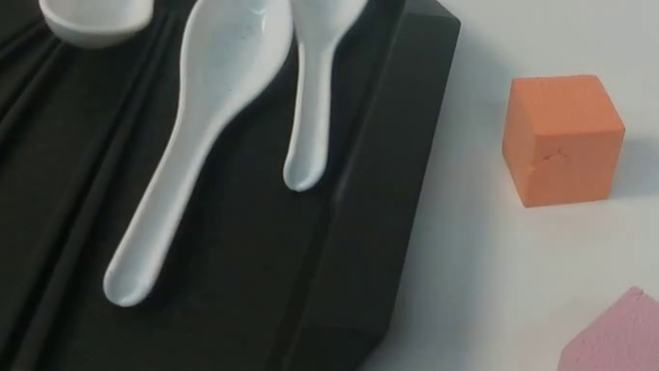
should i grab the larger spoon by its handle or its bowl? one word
handle

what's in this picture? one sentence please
some white spoons and thin dark sticks on a black tray, with an orange block and part of a pink block on the white surface beside it.

Taking depth into account, what's the distance between pixel [42, 88] and the tray at pixel [348, 216]?
7.0 inches

For this image, determine the depth of the tray at pixel [348, 216].
11.9 inches

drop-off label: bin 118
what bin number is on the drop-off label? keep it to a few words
bin 118

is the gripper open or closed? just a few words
can't tell, gripper isn't visible

